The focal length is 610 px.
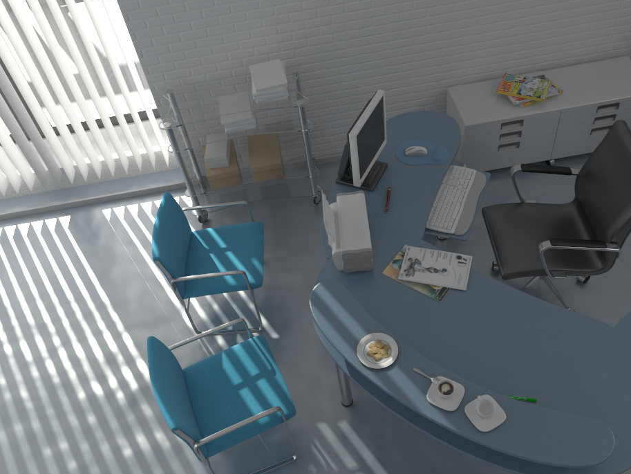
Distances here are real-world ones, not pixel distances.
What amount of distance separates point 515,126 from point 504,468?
241cm

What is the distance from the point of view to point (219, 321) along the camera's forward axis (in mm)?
3653

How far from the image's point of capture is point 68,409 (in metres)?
3.38

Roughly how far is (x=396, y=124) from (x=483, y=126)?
71 cm

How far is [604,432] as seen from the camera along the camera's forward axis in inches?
80.8

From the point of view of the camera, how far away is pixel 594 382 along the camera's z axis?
7.62 feet

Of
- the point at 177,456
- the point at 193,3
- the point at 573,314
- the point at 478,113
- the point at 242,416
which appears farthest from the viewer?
the point at 478,113

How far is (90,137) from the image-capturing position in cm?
470

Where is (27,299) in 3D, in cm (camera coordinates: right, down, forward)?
(-186, 40, 395)

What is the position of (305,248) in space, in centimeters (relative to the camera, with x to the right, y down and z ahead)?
(-6, 8, 396)

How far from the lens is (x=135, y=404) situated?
11.0ft

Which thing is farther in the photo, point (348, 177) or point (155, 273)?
point (155, 273)

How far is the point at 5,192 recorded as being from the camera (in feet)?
14.6

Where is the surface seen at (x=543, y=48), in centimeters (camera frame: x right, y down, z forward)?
(151, -124, 405)

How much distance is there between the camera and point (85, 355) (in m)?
3.60

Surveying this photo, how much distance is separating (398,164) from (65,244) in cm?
243

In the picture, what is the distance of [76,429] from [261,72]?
7.43 ft

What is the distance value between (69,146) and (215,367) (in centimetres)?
214

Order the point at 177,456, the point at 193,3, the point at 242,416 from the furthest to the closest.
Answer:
the point at 193,3, the point at 177,456, the point at 242,416

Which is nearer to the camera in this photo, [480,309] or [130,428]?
[480,309]

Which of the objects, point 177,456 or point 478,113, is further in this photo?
point 478,113

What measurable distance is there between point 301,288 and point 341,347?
1370 millimetres

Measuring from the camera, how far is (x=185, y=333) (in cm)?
362
